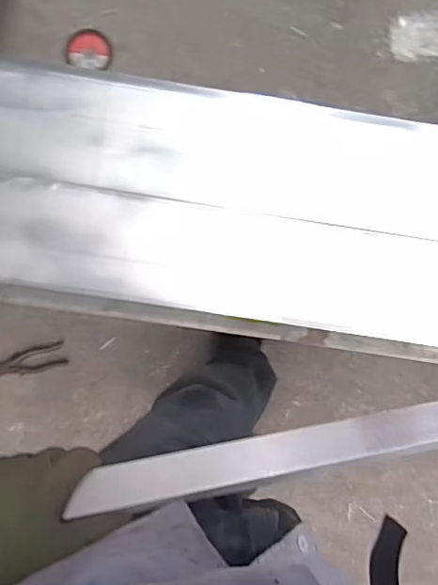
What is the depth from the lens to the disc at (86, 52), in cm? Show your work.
Edges: (64, 51), (113, 51)
True span parallel to the image plane ≈ 11.2 cm
Apparent span = 113 − 64 = 49 px
Focal length ≈ 540 px
Depth = focal length × true span ÷ apparent span = 540 × 11.2 ÷ 49 = 123.4 cm
